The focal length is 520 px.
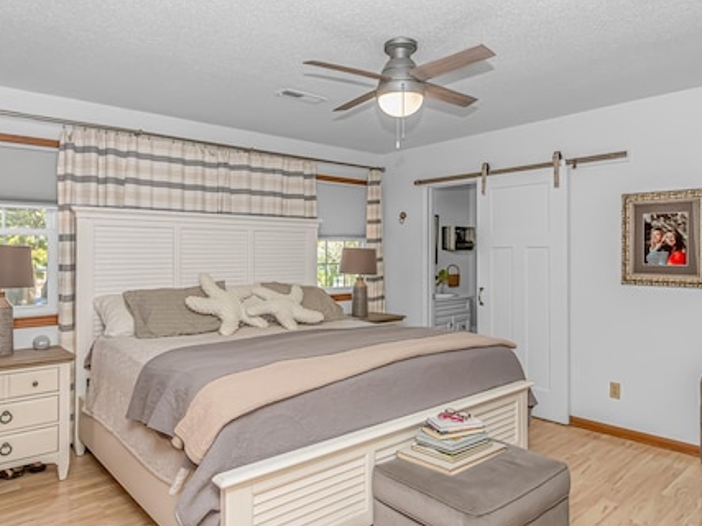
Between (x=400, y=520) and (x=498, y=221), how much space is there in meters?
3.06

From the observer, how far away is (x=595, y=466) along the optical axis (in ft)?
11.2

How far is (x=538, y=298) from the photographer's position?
174 inches

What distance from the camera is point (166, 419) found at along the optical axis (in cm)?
230

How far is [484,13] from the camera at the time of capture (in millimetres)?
2389

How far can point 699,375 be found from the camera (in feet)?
11.7

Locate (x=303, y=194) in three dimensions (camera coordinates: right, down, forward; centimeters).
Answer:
(-45, -64, 490)

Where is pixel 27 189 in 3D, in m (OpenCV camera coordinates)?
(-2.19, -0.50, 3.51)

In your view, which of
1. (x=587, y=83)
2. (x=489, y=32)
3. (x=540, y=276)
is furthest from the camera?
(x=540, y=276)

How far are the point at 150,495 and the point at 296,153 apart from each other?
3.33 m

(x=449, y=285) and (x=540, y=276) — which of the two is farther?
(x=449, y=285)

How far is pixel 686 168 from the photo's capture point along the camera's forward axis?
11.7ft

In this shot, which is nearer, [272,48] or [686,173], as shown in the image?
[272,48]

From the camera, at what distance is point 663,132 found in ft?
12.0

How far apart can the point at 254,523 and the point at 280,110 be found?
115 inches

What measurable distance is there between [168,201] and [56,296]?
1047 mm

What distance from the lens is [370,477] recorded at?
2462 mm

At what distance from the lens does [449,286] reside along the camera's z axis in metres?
6.54

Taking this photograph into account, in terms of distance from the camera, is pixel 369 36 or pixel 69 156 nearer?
pixel 369 36

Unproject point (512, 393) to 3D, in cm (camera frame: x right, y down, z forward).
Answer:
(97, 79, 320)

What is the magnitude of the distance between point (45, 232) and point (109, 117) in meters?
0.96

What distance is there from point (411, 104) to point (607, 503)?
7.82ft

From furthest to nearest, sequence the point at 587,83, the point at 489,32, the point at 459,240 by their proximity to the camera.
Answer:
the point at 459,240 > the point at 587,83 > the point at 489,32
